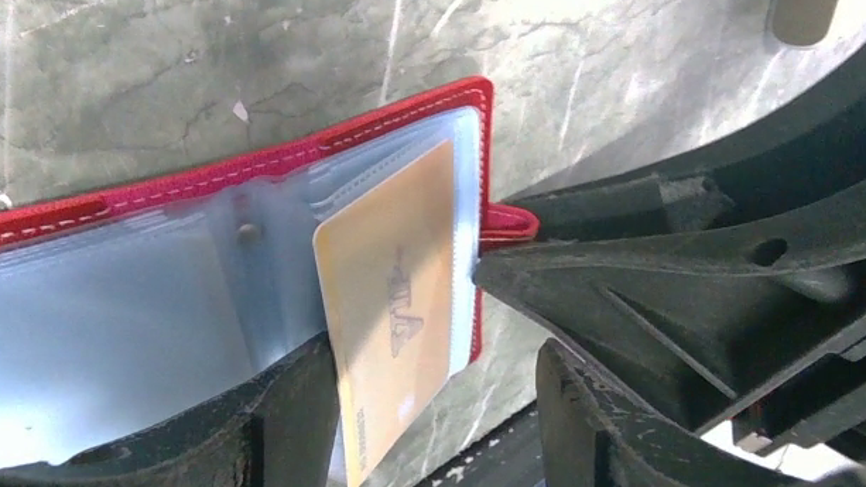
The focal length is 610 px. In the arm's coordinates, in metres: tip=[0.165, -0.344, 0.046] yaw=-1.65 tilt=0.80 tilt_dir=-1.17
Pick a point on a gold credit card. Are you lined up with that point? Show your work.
Gold credit card: pixel (383, 242)
Going straight down, the gripper lands at: (401, 318)
Gap right in the picture ≈ -0.005 m
Gap up in the picture ≈ 0.025 m
Picture right, in the arm's axes = (cos(yaw), sin(yaw)) = (cos(-1.65), sin(-1.65)) = (-0.079, -0.997)
Picture up, in the arm's axes = (-sin(yaw), cos(yaw)) = (0.997, -0.079)
Move = gap right × picture right + gap up × picture up = -0.005 × (-0.079, -0.997) + 0.025 × (0.997, -0.079) = (0.025, 0.003) m
New position = tip + move = (0.165, -0.344) + (0.025, 0.003) = (0.190, -0.341) m
Length of the move = √(0.025² + 0.003²) = 0.025 m
Lined up (within 0.02 m)? 0.025 ≥ 0.02, so no
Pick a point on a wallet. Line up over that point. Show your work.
Wallet: pixel (75, 312)
Going straight down, the gripper lands at: (401, 318)
Gap right in the picture ≈ -0.066 m
Gap up in the picture ≈ 0.025 m
Picture right, in the arm's axes = (cos(yaw), sin(yaw)) = (cos(-1.65), sin(-1.65)) = (-0.079, -0.997)
Picture up, in the arm's axes = (-sin(yaw), cos(yaw)) = (0.997, -0.079)
Move = gap right × picture right + gap up × picture up = -0.066 × (-0.079, -0.997) + 0.025 × (0.997, -0.079) = (0.030, 0.064) m
New position = tip + move = (0.165, -0.344) + (0.030, 0.064) = (0.195, -0.280) m
Length of the move = √(0.030² + 0.064²) = 0.071 m
Lined up before moving (within 0.02 m)? 0.071 ≥ 0.02, so no
